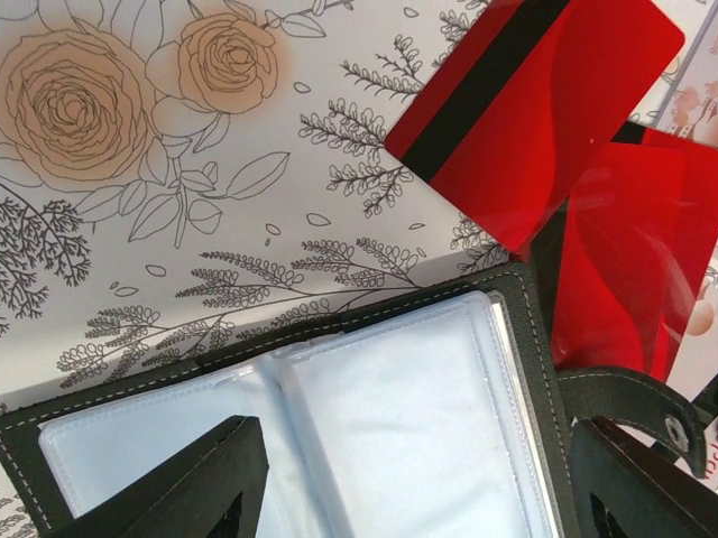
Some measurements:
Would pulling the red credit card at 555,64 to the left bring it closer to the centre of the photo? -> yes
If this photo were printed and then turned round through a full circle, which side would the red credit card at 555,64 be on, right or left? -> right
